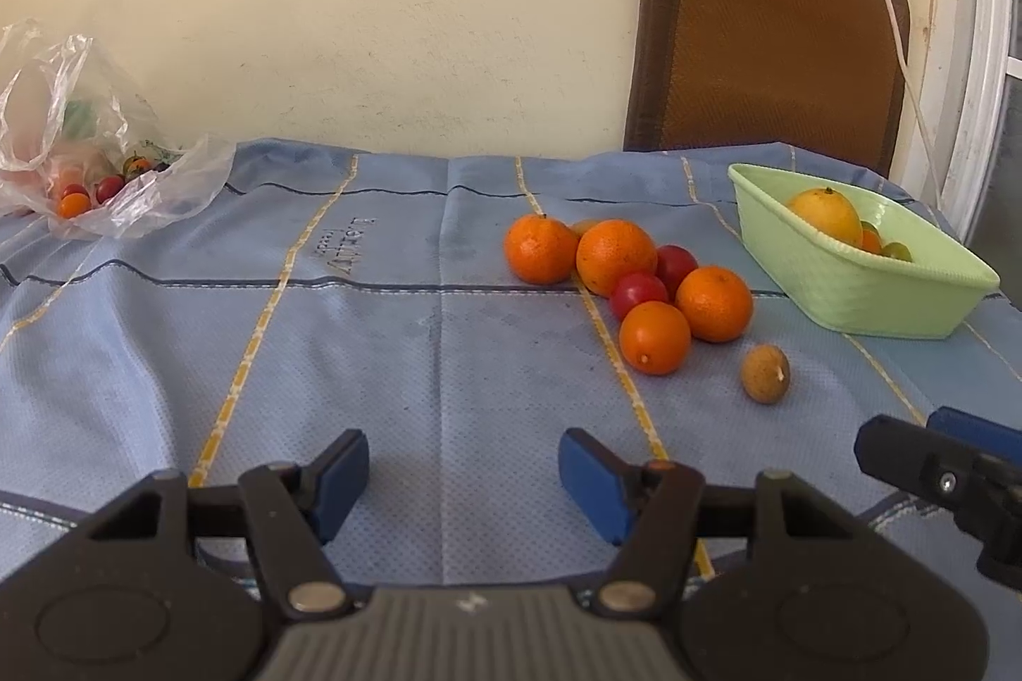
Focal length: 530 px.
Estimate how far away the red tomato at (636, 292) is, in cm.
24.6
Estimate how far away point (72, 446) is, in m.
0.15
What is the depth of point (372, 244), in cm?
30.8
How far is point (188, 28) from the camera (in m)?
0.40
